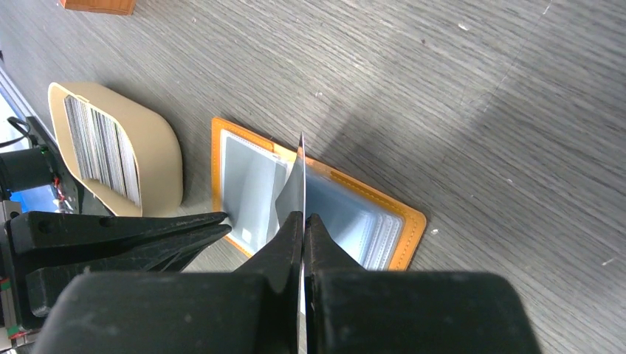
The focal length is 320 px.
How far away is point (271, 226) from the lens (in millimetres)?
218

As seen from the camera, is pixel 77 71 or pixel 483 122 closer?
pixel 483 122

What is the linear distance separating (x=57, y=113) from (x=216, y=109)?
23.1cm

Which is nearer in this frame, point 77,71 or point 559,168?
point 559,168

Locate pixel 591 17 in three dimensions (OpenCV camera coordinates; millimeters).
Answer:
(91, -53, 102)

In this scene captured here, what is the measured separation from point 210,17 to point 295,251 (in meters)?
0.185

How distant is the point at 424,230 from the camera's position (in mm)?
158

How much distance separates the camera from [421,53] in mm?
137

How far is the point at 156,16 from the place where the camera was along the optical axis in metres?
0.248

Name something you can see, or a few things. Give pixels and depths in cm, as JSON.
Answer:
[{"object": "tan-rimmed dish", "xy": [159, 158], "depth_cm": 25.5}]

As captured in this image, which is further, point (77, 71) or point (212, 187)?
point (77, 71)

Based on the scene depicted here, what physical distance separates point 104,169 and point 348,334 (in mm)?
356

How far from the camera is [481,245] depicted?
0.143 meters

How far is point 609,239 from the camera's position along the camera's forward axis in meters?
0.115

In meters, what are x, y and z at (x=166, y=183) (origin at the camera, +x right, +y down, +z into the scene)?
(-0.120, 0.002, 0.267)

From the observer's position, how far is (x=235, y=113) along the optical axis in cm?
22.2

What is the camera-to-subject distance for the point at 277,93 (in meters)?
0.194

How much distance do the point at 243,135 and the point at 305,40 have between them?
7.3 cm
